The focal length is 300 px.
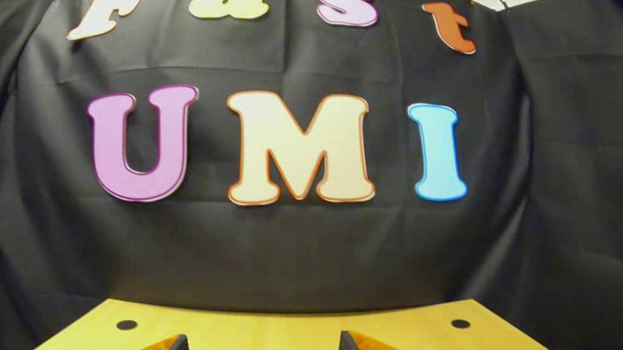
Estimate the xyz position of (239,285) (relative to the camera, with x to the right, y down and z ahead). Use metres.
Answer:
(-0.171, 0.301, 0.643)

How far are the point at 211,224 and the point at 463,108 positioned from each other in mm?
767

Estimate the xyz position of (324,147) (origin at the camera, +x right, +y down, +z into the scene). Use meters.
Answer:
(0.030, -0.070, 0.666)

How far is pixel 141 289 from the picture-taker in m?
0.608

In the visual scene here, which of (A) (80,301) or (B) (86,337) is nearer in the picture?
(B) (86,337)

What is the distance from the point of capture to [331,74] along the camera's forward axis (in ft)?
2.304

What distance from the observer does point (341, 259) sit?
67.4 cm

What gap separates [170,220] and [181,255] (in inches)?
3.95

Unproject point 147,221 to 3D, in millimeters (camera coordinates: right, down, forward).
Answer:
(-387, 116, 607)

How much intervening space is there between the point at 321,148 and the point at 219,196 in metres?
0.261

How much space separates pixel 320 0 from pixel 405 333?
3.326ft

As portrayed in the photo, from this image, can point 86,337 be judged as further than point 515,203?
No

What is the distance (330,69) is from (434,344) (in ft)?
2.475

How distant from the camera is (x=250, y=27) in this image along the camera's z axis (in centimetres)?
69.0

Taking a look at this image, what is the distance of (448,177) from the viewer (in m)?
0.716

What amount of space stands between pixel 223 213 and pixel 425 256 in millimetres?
525

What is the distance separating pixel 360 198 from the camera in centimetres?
67.7

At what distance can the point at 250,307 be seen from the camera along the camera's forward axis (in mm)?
650

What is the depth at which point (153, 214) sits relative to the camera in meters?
0.609

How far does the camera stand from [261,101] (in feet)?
2.152

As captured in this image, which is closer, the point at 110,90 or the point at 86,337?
the point at 86,337
